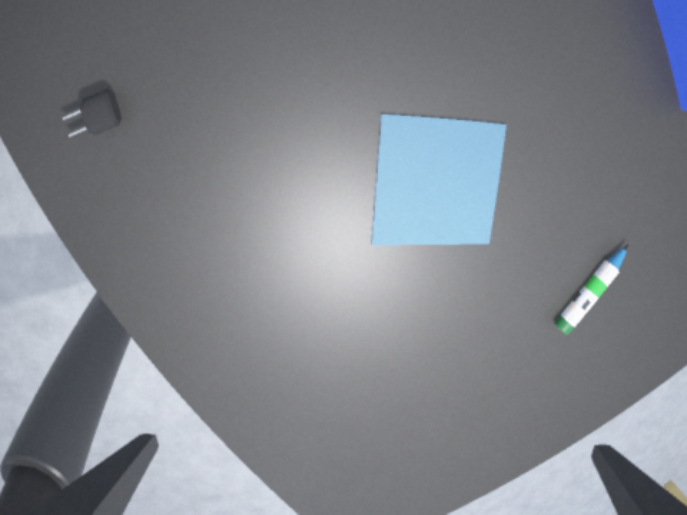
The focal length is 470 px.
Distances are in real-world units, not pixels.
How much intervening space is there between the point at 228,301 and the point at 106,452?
1210 mm

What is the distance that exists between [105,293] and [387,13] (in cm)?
29.8

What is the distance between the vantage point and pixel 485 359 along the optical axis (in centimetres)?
42.7

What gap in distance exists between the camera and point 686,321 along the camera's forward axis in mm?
470

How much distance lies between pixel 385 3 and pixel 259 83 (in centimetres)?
10.4

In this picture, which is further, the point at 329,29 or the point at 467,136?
the point at 467,136

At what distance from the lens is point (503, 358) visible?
0.431 m

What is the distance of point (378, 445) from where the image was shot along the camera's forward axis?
448mm

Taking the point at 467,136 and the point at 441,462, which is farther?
the point at 441,462

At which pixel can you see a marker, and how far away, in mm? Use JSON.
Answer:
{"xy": [590, 292], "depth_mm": 401}

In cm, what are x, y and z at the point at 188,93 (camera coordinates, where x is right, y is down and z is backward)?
(-10.8, -11.1, -29.7)

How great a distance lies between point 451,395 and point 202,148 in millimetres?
319

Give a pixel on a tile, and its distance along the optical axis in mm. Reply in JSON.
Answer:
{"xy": [435, 180], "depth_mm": 348}

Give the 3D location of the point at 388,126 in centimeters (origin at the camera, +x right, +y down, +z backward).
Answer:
(3.1, -9.4, -32.6)

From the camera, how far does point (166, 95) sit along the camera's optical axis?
0.967 feet

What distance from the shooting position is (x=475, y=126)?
0.336 metres

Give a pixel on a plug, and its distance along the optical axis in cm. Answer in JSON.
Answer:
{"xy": [99, 112], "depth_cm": 27.4}

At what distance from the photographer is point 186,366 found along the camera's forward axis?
37.8cm

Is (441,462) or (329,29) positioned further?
(441,462)

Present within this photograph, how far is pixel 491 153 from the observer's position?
0.346 meters
